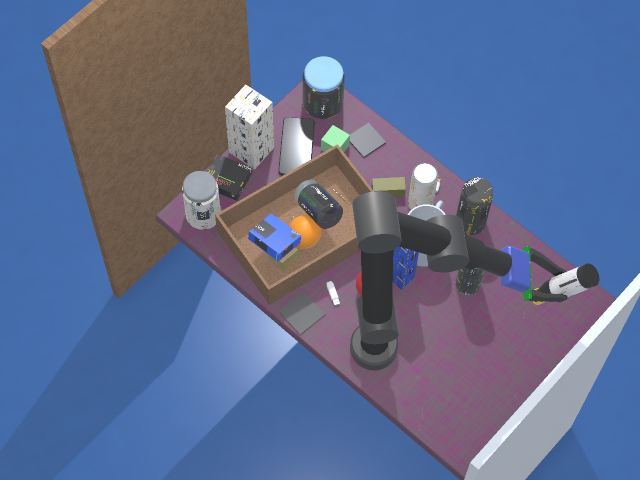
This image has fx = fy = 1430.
How far does the tile at (301,313) lie from the point of view of this shot, in metres?
about 2.88 m

Say the depth of the box at (250,126). (Unit: metres)
about 2.87 m

How much is the distance from the block at (390,185) to the box at (250,126), in metres?
about 0.33 m

Depth to the can at (423,185), please. (Unit: metres)
about 2.87 m

how far away is the spot at pixel (277,215) from the camera in this shot
(Unit: metres)
about 2.98 m

Give me the range from the camera to the spot at pixel (407,226). (Unit: metres)
about 2.37 m

